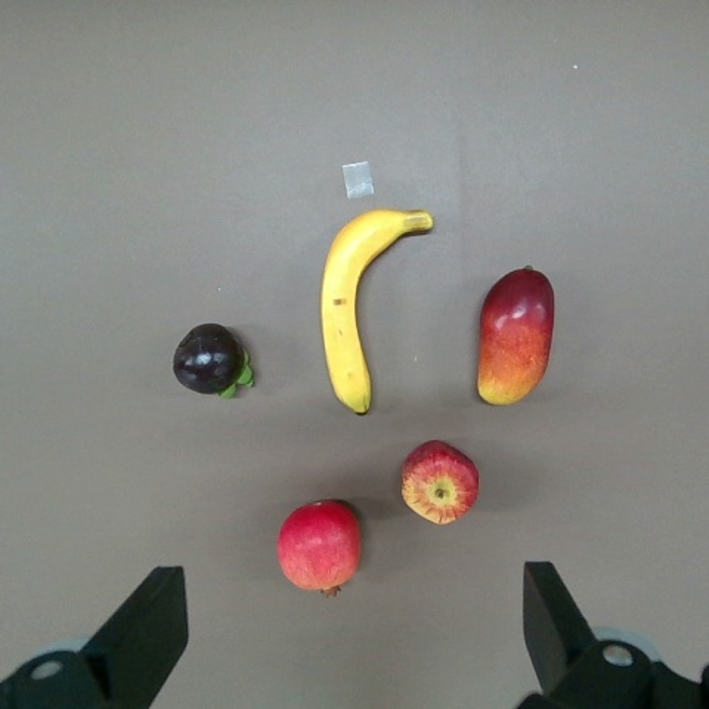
vertical aim offset for the banana @ [371, 232], gripper frame (inches) = 5.6 up
required lateral move for the plain round red fruit @ [319, 538] = left
the plain round red fruit @ [319, 538] forward separation from the gripper tips along the tool axis (inches) = 12.9
